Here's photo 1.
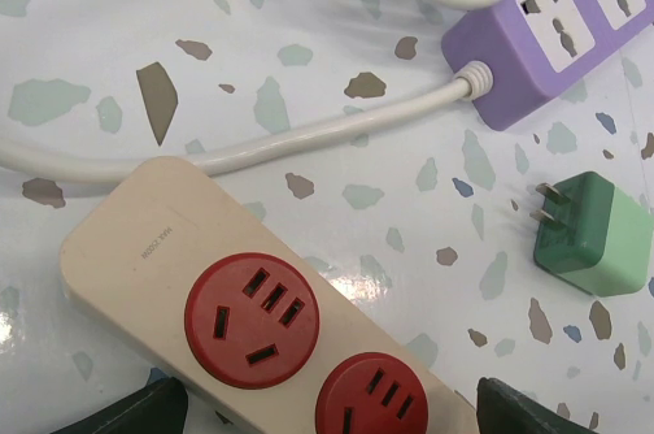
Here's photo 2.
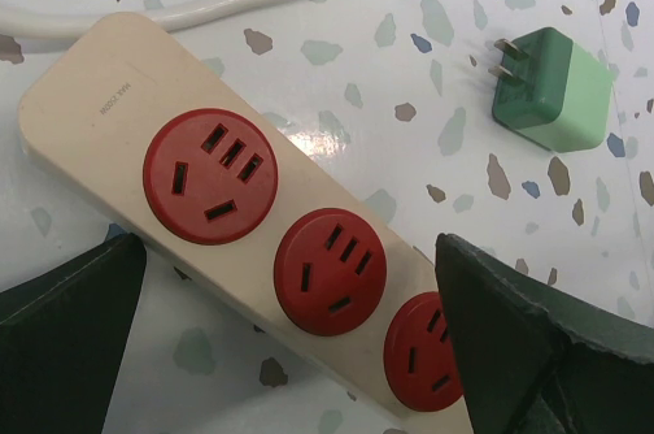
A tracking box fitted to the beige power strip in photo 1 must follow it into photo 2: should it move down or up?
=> up
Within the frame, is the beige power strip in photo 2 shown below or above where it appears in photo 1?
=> above
